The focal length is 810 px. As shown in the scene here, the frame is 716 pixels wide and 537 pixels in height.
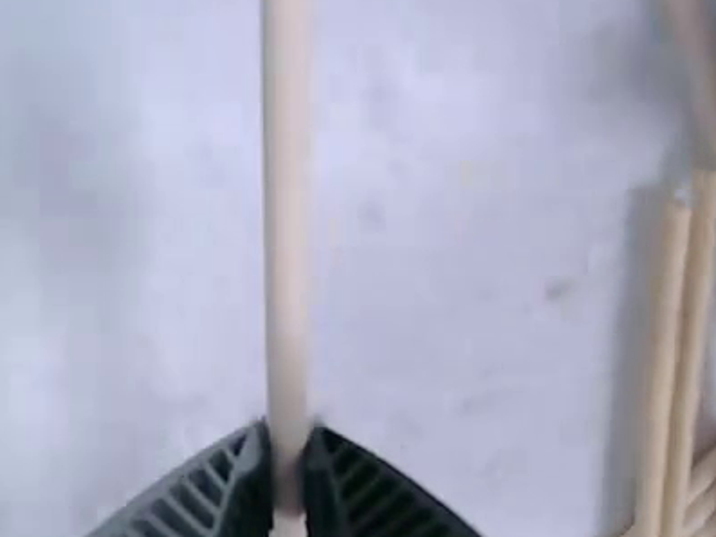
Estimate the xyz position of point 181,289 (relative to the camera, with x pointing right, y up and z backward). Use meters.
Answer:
(-0.038, -0.004, -0.172)

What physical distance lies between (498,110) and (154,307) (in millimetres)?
82

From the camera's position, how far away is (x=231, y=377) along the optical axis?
7.03 inches

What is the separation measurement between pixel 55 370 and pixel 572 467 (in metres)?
0.119

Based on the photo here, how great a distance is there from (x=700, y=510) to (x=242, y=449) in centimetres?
12.3

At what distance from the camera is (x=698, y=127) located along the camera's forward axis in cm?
16.3

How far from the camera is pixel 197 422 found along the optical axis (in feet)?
0.596

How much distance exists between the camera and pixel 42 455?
184 millimetres

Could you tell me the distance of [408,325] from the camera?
6.90 inches

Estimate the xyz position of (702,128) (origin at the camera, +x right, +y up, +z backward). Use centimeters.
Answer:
(6.7, 2.7, -16.3)

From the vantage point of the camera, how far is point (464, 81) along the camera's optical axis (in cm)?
15.9

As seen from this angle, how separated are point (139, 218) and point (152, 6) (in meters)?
0.041

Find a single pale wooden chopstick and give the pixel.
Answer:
[285, 143]

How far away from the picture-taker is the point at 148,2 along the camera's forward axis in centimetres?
15.3

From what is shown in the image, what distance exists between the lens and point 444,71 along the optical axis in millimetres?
158
